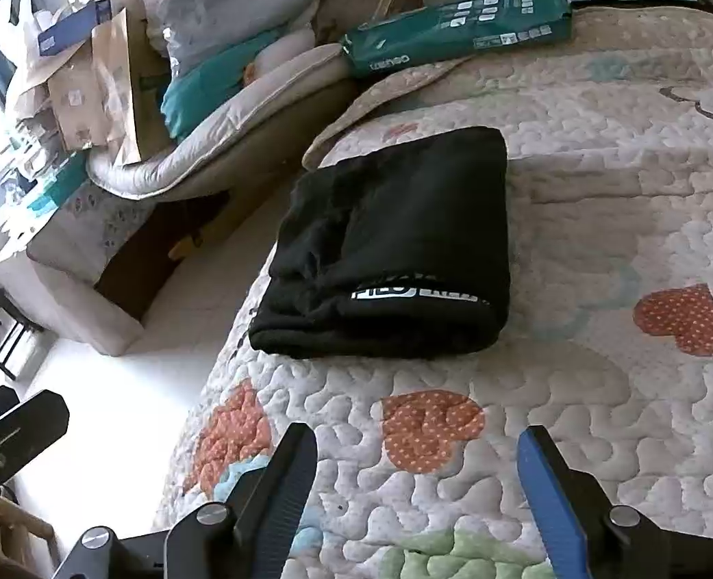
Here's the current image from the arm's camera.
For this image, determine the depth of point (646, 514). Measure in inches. around 5.7in
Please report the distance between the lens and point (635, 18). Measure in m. around 0.385m
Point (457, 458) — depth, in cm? around 20.9cm
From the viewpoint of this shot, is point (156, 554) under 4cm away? no
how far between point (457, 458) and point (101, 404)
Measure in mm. around 1148mm
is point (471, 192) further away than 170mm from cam yes
